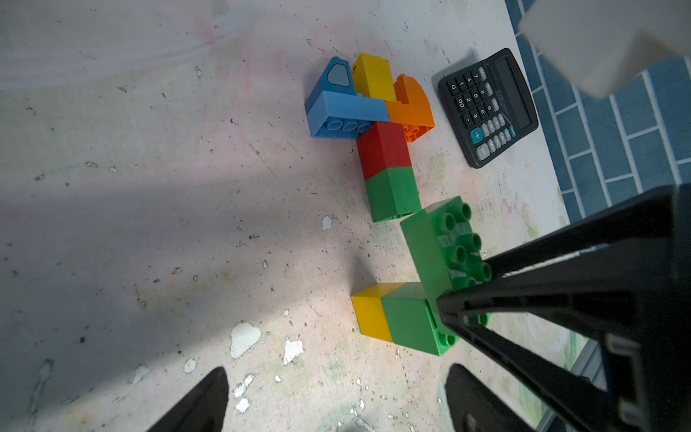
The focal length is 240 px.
Query: Measured horizontally, which is nearer the left border of the photo: the yellow brick seen at (373, 80) or the calculator?
Result: The yellow brick.
Query: A person stands opposite the camera, facing it. Is 'reach right from the yellow brick seen at (373, 80)' the right advice for getting the calculator?
Result: No.
Query: Ranked by vertical place in the image, with rank 1 nearest the top edge, which of the long green brick seen at (392, 188) or the calculator has the lower-numbered rank?
Result: The calculator.
Query: In the camera image, with column numbers increasing leftward, does the long green brick seen at (392, 188) have a smaller or larger column number than the gripper?
Result: Smaller.
Query: Advising a photographer using on-camera flash on two matching objects: which risks being underexposed, the long green brick seen at (392, 188) or the calculator?
Result: The calculator.
